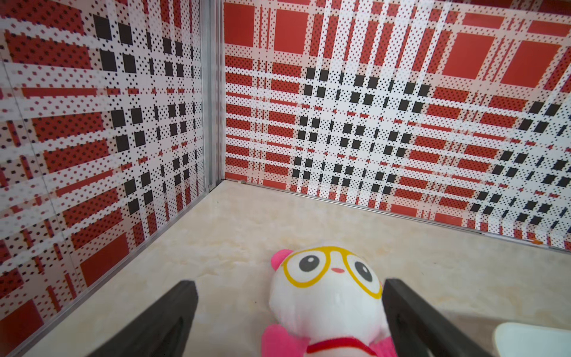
For a straight-on approach to the pink-and-white plush doll at pixel (324, 294), what lateral and vertical repositioning does the gripper need first?
=> right: 3.2 centimetres, then down: 7.9 centimetres
How far in front of the end effector tip, along its axis, is the pink-and-white plush doll at pixel (324, 294)?
=> 5.2 centimetres
